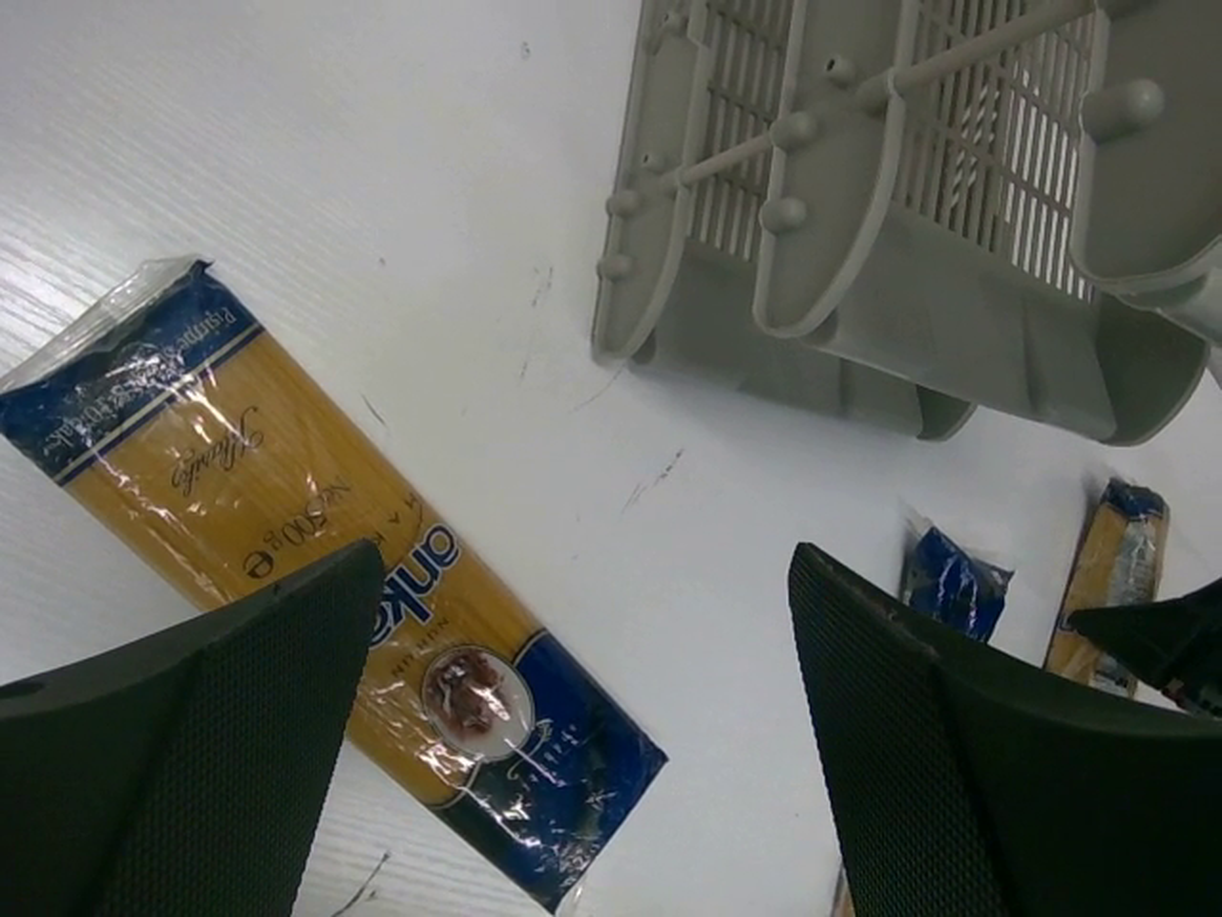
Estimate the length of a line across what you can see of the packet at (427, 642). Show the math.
Real size ≈ 28.6 cm
Opposite edges: (75, 323), (621, 818)
Size in pixels = √((621 - 75)² + (818 - 323)²) = 737 px
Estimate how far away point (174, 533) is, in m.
0.240
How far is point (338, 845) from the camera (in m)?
0.294
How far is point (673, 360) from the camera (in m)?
0.345
